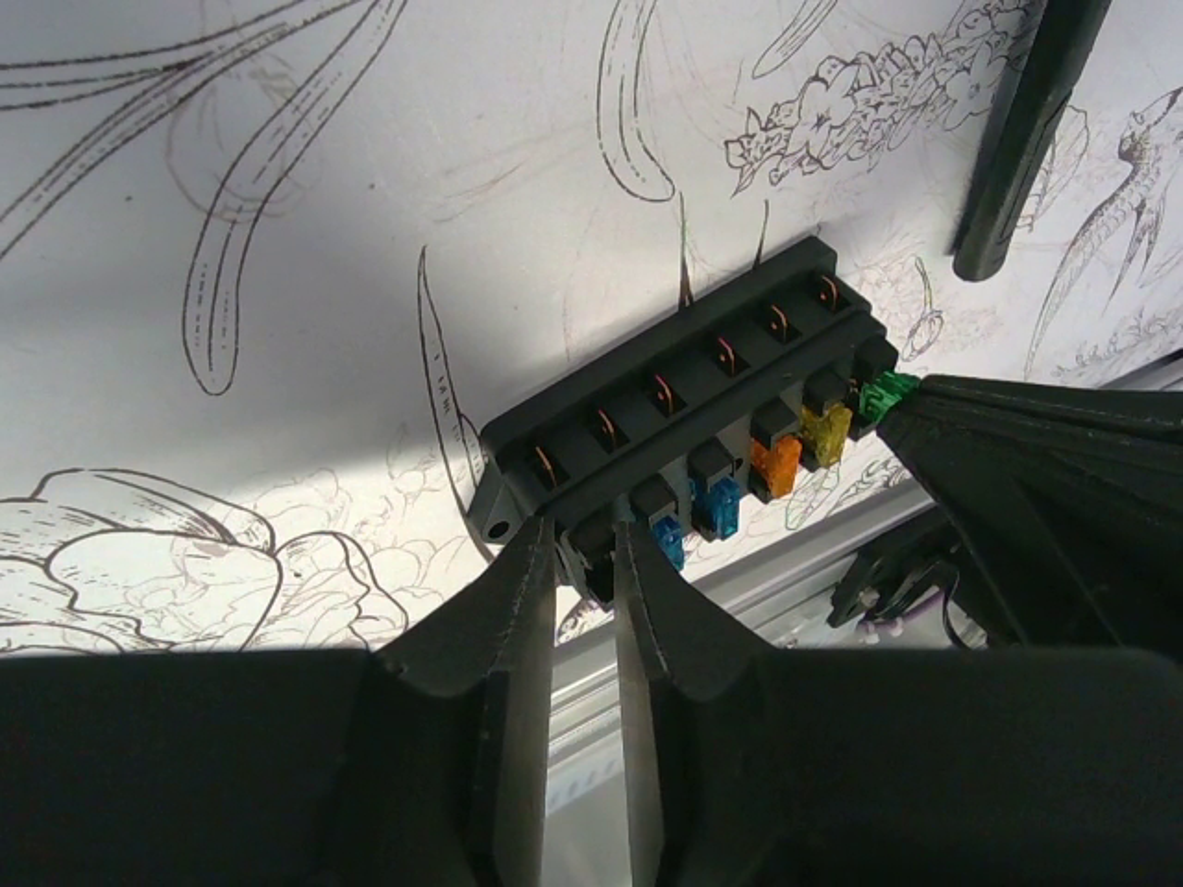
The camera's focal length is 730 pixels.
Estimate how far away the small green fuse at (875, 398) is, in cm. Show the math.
Actual span: about 1.3 cm
Edge pixels: (859, 413), (904, 375)
Span in the image = sqrt((904 - 859)^2 + (413 - 375)^2) = 59 px
Depth = focal length * actual span / span in the image = 730 * 1.3 / 59 = 16.1 cm
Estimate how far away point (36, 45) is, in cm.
7.6
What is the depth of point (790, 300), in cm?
16.7
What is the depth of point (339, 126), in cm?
9.8
